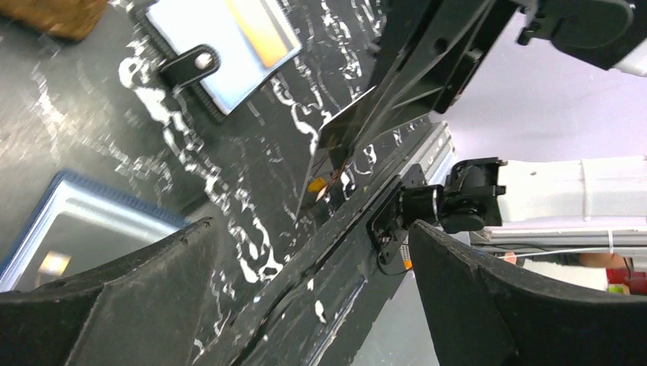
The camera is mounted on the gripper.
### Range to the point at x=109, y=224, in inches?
7.8 inches.

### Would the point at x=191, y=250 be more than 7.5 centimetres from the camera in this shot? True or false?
True.

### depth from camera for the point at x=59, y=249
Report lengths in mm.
179 millimetres.

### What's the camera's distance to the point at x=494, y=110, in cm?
64.5 centimetres.

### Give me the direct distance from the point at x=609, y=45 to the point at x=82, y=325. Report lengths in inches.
12.6 inches.

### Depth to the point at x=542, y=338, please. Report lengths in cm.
6.0 centimetres.

